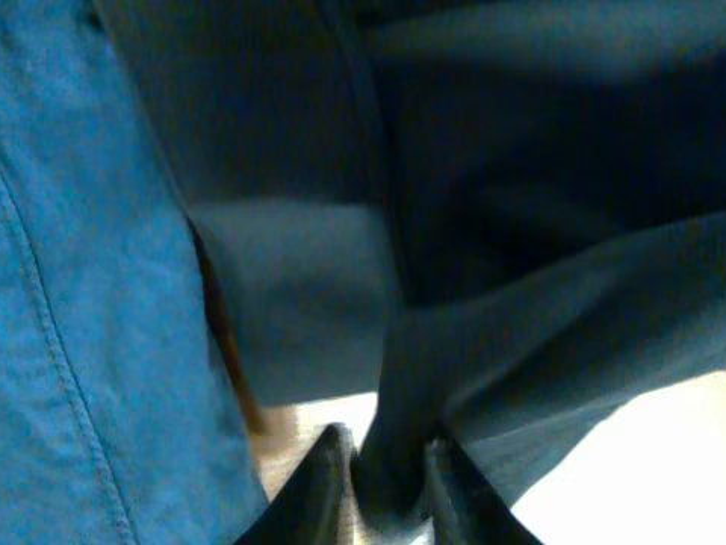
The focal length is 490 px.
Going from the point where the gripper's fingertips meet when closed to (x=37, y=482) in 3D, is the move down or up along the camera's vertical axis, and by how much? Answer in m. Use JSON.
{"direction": "down", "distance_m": 0.021}

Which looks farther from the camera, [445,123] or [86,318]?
[445,123]

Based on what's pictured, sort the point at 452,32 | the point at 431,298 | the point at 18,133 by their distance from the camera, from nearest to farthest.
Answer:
the point at 18,133 < the point at 452,32 < the point at 431,298

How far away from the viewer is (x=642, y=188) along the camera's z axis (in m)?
0.167

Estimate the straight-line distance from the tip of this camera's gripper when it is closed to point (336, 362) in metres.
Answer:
0.093

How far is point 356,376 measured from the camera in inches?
7.42

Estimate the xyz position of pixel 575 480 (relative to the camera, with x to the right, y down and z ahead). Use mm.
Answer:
(94, 92, 211)

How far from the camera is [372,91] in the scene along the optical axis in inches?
6.14

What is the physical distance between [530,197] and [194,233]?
111mm

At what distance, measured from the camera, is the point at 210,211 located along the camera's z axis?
0.497 ft

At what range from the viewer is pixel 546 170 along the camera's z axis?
0.544 ft

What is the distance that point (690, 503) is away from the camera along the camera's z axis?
210 mm

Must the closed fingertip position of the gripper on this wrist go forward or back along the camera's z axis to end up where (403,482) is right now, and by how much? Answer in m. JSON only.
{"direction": "back", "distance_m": 0.026}

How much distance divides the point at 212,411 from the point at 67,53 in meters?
0.102

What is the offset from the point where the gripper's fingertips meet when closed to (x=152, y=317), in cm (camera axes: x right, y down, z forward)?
(-6.1, -2.2, 4.1)

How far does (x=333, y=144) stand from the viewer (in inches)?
6.14

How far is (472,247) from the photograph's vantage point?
171 millimetres

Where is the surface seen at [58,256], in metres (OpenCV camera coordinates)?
(-0.077, -0.004, 0.127)

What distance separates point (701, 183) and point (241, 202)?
6.18 inches

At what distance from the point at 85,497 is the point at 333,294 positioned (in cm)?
9.3

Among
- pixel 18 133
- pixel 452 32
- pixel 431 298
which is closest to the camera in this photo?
pixel 18 133

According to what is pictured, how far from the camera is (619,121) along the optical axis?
162mm

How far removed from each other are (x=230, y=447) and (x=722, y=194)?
18.7cm

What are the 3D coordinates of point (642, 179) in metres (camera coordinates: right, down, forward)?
(0.097, -0.032, 0.166)

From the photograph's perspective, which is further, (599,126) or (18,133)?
(599,126)

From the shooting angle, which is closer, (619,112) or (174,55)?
(174,55)
